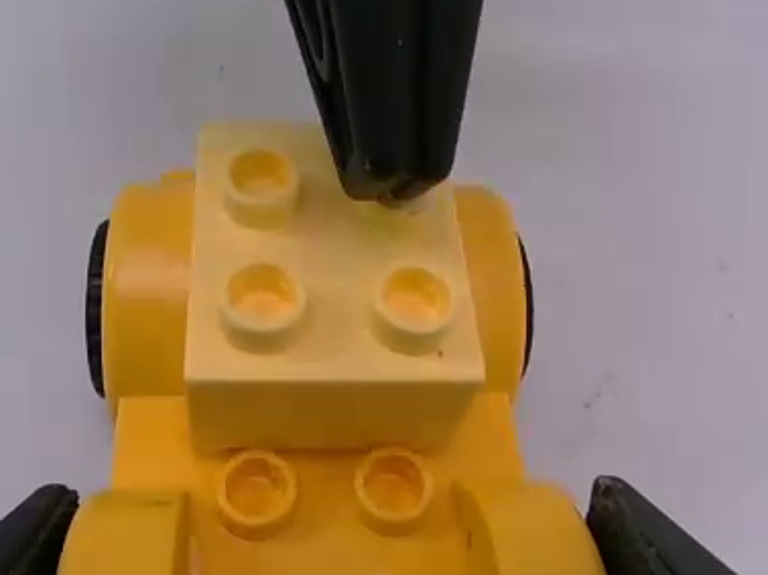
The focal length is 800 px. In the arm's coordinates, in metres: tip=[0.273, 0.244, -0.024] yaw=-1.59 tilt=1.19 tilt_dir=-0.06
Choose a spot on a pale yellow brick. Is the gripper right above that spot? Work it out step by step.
Pale yellow brick: pixel (334, 409)
Going straight down, the gripper lands at: (331, 529)
Offset right in the image ≈ -0.001 m
Offset up in the image ≈ 0.008 m
Image right, in the arm's axes = (cos(yaw), sin(yaw)) = (cos(-1.59), sin(-1.59)) = (-0.019, -1.000)
Image up, in the arm's axes = (-sin(yaw), cos(yaw)) = (1.000, -0.019)
Move = offset right * image right + offset up * image up = -0.001 * (-0.019, -1.000) + 0.008 * (1.000, -0.019) = (0.008, 0.001) m
Target = tip + move = (0.273, 0.244) + (0.008, 0.001) = (0.281, 0.245) m
Distance to move = sqrt(0.008^2 + 0.001^2) = 0.008 m
Lined up (within 0.02 m)? 0.008 < 0.02, so yes
